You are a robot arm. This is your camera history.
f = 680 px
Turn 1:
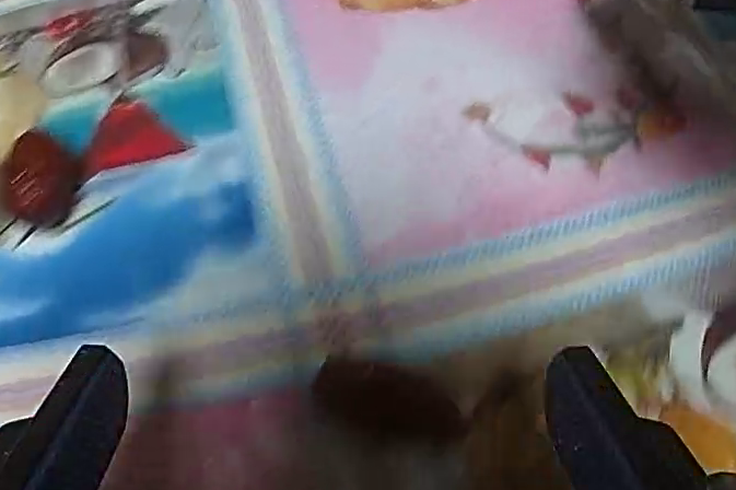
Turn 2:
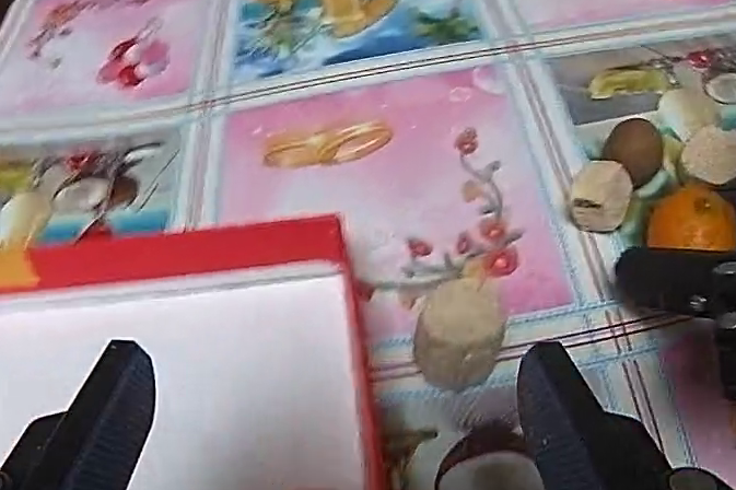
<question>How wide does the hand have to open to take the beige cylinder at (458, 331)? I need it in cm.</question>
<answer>2.6 centimetres.</answer>
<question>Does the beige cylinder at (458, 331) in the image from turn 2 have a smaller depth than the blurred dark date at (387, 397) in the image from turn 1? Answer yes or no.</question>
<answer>No.</answer>
